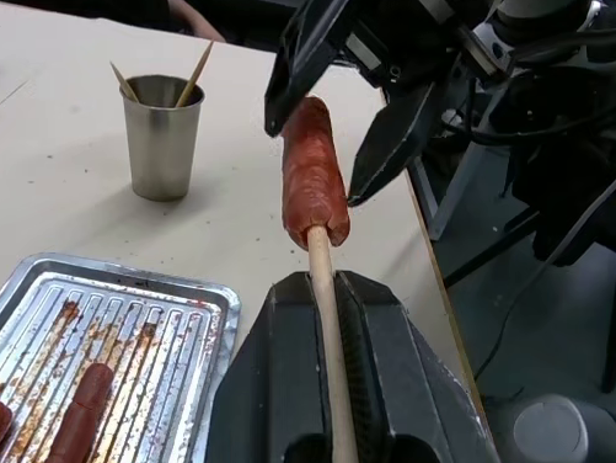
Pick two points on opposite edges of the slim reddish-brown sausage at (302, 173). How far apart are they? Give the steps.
Actual size ≈ 1.6 cm
Opposite edges: (283, 176), (338, 169)
Apparent size = sqrt((338 - 283)^2 + (176 - 169)^2) = 55 px
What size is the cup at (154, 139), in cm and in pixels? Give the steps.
Actual size ≈ 10.2 cm
Opposite edges: (145, 197), (165, 77)
Apparent size = sqrt((165 - 145)^2 + (197 - 77)^2) = 122 px
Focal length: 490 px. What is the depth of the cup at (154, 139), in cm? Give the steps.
Depth = focal length * actual size / apparent size = 490 * 10.2 / 122 = 41.0 cm
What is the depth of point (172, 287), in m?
0.331
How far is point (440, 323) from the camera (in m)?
0.357
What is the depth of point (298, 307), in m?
0.079
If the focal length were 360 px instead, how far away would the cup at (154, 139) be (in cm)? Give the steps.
Depth = focal length * actual size / apparent size = 360 * 10.2 / 122 = 30.1 cm
